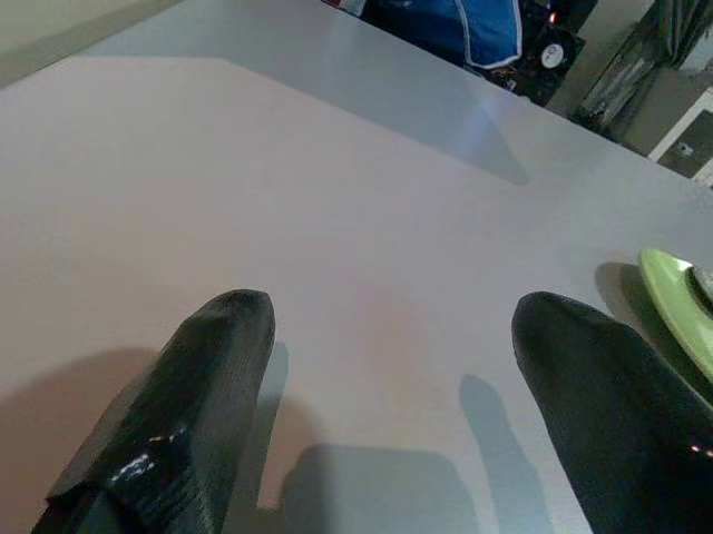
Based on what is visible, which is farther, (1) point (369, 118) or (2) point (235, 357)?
(1) point (369, 118)

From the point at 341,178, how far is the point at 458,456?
15.1 centimetres

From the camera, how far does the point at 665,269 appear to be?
309 mm

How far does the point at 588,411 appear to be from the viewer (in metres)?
0.075

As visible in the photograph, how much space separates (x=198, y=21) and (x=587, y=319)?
357mm

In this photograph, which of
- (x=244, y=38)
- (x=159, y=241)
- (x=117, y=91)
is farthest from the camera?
(x=244, y=38)

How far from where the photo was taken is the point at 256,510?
0.330 feet

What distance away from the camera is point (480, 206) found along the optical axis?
0.285 metres

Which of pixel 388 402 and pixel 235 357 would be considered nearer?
pixel 235 357

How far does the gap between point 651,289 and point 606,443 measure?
218mm

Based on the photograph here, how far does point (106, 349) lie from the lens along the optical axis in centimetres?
11.3

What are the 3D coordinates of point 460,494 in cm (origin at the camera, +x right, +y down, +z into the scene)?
(2.7, 6.2, 12.4)

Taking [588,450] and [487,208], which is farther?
[487,208]

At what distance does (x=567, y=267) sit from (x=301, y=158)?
16.6 cm

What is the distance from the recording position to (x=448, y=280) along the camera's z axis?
20.3 cm

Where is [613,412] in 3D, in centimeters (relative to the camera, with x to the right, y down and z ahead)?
(3.8, 2.2, 6.9)

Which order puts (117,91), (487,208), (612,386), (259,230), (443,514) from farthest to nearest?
(487,208) > (117,91) > (259,230) > (443,514) > (612,386)

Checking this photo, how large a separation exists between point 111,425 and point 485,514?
101 mm

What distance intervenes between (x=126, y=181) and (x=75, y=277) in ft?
0.173

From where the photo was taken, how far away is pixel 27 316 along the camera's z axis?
0.111m

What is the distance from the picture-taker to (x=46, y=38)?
266 mm

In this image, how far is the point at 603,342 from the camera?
2.95 inches

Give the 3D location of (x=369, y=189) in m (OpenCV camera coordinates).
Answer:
(0.004, -0.041, 0.240)
